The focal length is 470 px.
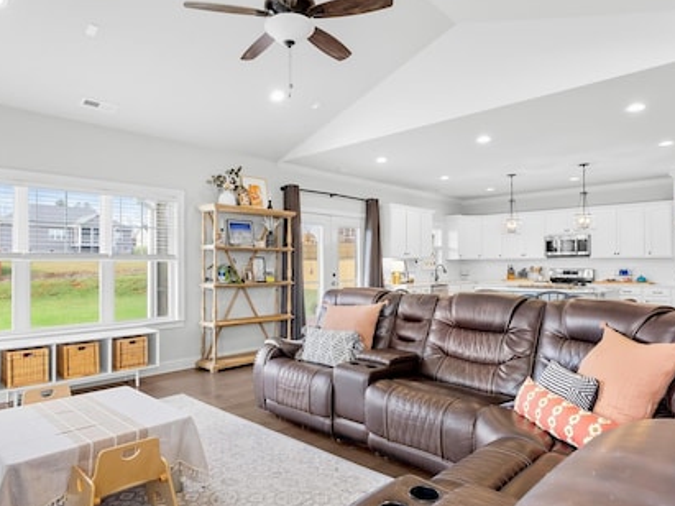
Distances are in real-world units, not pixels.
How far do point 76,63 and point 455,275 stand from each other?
834 centimetres

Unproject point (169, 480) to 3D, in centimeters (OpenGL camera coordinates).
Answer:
(-80, -108, -214)

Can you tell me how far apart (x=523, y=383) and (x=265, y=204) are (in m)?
4.28

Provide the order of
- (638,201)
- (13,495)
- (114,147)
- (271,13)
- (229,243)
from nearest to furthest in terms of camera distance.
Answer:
(13,495)
(271,13)
(114,147)
(229,243)
(638,201)

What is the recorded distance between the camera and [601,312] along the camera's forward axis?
2.79 m

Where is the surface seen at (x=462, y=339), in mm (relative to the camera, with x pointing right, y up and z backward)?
(866, -612, -3350)

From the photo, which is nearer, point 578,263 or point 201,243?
point 201,243

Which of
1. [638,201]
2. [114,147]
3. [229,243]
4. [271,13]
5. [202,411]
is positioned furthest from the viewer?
[638,201]

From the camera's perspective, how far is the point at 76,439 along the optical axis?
208 centimetres

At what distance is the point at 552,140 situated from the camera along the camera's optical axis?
224 inches

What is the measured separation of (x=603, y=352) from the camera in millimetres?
2492

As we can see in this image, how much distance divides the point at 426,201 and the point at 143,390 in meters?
6.79

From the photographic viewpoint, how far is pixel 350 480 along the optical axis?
2.72 meters

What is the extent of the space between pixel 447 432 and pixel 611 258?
7.39m

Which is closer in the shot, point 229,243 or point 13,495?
point 13,495

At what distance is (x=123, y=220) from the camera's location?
5044 millimetres

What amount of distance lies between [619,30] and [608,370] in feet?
9.29

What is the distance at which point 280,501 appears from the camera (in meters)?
2.45

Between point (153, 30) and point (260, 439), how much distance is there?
10.6 feet

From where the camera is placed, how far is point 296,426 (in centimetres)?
359

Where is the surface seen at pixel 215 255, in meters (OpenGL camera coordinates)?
(-1.46, -0.03, -5.46)

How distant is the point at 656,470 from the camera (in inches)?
19.3
